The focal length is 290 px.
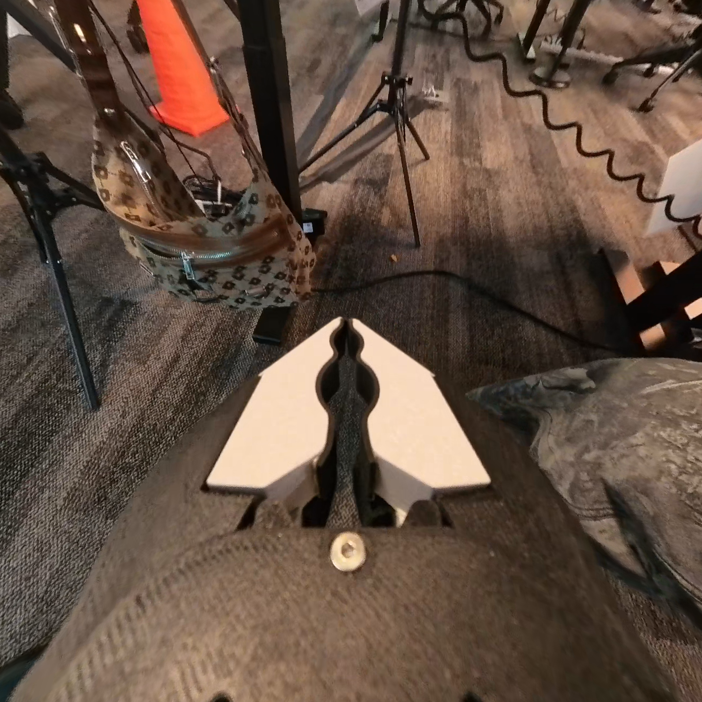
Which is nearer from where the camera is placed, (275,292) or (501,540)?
(501,540)

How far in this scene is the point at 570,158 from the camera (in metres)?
1.38

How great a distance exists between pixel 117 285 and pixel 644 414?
1141 millimetres

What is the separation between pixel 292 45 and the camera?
1.93m

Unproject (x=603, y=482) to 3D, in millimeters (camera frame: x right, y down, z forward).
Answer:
(248, 129, 289)

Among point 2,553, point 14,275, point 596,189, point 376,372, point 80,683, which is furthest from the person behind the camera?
point 596,189

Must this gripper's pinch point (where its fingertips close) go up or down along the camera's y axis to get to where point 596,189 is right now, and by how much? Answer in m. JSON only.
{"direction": "up", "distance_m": 0.669}

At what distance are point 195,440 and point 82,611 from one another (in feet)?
0.11

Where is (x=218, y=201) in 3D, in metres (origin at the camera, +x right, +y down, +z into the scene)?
(-0.461, -0.520, 1.022)

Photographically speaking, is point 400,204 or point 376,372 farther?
point 400,204

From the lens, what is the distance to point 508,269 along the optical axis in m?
0.98

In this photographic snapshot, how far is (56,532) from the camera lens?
0.56 metres

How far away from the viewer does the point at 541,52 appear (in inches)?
81.47

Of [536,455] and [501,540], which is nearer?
[501,540]

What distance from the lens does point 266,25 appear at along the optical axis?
0.45 m

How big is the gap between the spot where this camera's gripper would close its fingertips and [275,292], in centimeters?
32.7

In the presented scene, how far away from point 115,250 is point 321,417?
116.2cm

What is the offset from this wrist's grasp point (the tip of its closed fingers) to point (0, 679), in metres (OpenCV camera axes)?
(-0.383, 0.375, 0.170)

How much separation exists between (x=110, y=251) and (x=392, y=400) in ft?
3.85

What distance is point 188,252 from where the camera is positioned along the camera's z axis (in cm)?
37.4

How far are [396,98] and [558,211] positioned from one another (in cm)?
75.6

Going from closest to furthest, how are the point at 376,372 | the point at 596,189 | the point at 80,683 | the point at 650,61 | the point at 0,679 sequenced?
the point at 80,683 → the point at 376,372 → the point at 0,679 → the point at 596,189 → the point at 650,61

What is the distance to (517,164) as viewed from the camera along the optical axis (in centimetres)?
132.4

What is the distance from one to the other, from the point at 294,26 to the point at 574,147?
83.28 inches

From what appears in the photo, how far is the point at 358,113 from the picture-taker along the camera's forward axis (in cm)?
149.7

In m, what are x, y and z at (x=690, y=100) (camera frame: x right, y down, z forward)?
(2.075, -1.531, 1.802)

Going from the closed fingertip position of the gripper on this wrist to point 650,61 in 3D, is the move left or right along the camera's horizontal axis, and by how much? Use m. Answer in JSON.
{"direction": "right", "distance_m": 1.779}
